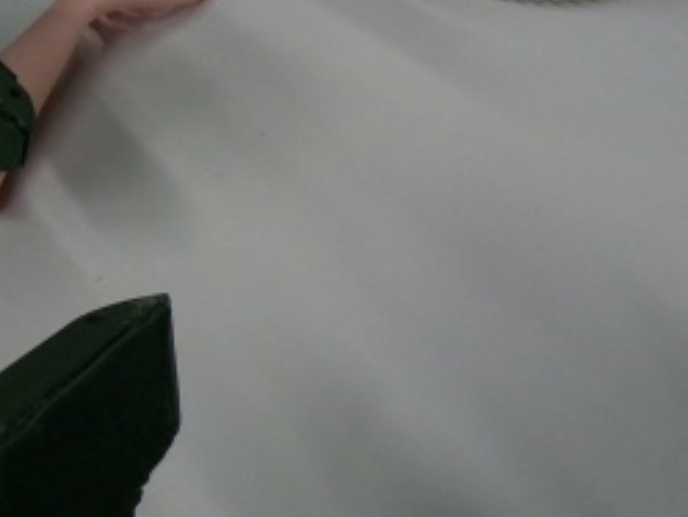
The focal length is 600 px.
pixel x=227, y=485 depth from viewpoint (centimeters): 14.9
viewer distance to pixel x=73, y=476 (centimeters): 6.8
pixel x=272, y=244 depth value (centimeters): 19.0
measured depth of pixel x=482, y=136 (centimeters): 19.7
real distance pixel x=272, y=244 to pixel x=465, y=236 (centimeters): 6.0
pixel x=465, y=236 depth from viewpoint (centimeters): 17.5
